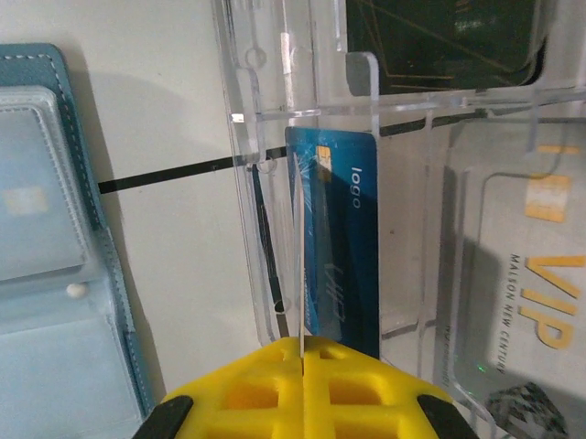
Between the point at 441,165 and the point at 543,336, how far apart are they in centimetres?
5.2

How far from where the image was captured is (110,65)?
0.11 meters

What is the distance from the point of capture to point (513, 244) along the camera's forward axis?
93 mm

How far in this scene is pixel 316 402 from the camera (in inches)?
2.40

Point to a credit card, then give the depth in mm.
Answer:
(342, 247), 111 mm

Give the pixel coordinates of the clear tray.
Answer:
(240, 183)

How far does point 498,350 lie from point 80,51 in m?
0.15

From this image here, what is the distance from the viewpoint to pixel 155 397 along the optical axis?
0.504 feet

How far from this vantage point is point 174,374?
154 mm

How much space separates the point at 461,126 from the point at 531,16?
33mm

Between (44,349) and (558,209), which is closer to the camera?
(558,209)

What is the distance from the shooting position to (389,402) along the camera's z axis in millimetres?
62

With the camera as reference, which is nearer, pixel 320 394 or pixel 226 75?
pixel 320 394

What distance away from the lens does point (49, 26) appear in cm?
10.7

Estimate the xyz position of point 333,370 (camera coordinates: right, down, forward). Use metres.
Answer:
(0.008, 0.029, 0.072)

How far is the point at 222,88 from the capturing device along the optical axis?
0.409ft

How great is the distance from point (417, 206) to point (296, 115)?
0.07 metres

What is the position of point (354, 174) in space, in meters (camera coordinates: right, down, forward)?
(0.017, -0.013, 0.097)

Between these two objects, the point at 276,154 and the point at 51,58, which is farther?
the point at 276,154
